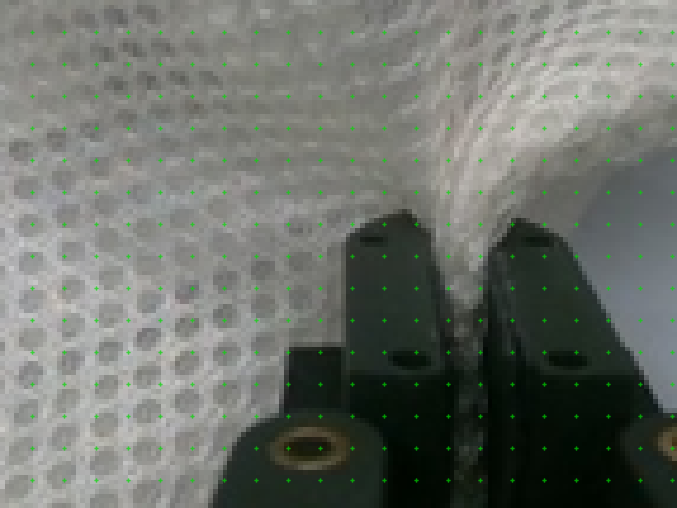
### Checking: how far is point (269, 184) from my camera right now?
Around 12.9cm.

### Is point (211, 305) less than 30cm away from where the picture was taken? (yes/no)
Yes.

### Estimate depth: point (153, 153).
Around 13.6cm.

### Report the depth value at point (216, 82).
Around 12.1cm.

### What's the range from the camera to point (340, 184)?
Around 12.5cm.

